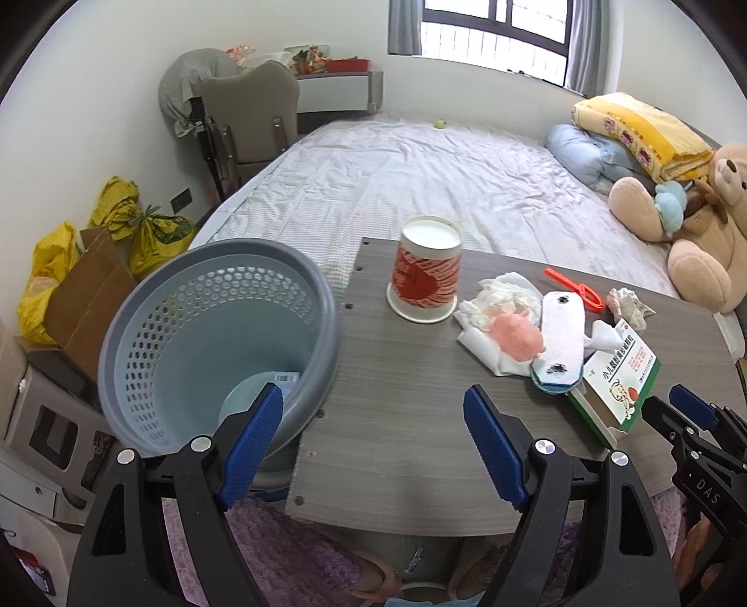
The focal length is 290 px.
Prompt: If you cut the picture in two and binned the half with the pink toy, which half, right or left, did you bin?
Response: Right.

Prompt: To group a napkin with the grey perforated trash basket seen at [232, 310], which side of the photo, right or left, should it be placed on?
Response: Left.

